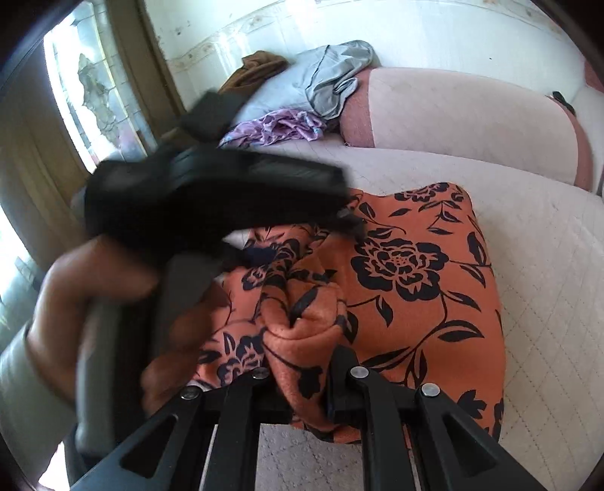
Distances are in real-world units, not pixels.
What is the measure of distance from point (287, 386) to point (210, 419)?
30 mm

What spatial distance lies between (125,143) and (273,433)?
1.13 meters

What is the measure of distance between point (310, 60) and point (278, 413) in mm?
893

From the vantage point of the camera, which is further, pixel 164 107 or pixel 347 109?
pixel 164 107

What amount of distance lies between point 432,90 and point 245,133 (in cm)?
57.0

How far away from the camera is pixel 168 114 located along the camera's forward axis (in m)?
0.81

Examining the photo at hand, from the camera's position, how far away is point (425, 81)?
40.9 cm

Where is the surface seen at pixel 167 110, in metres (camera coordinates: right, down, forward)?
(-0.658, -0.720, 0.798)

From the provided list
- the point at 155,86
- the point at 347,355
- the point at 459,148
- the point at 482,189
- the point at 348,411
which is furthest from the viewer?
the point at 155,86

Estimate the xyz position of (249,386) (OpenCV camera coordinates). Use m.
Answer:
(-0.019, 0.043, 0.070)

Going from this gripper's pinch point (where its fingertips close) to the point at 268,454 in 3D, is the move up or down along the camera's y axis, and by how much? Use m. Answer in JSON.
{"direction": "down", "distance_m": 0.132}

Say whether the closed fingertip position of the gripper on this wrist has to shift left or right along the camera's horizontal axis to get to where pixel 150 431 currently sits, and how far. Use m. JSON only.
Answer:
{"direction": "left", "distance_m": 0.046}

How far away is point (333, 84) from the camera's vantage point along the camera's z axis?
1.731 feet

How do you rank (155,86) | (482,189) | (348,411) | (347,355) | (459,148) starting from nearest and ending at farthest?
(348,411) < (347,355) < (482,189) < (459,148) < (155,86)

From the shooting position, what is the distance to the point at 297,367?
0.07 meters

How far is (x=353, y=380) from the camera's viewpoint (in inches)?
2.89

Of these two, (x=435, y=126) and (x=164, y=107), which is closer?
(x=435, y=126)

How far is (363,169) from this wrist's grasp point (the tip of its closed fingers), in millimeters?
423

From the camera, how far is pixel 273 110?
0.59 meters

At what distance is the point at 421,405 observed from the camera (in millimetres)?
57

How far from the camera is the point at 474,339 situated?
0.398ft

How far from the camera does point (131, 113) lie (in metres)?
0.65

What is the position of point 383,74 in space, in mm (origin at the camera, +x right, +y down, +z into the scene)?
(220, -519, 464)

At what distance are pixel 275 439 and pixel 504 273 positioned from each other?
314 millimetres

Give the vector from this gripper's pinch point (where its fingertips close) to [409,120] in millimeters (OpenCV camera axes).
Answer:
(268, -397, 346)

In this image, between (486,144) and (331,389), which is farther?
(486,144)

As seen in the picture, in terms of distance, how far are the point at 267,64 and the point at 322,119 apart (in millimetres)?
353
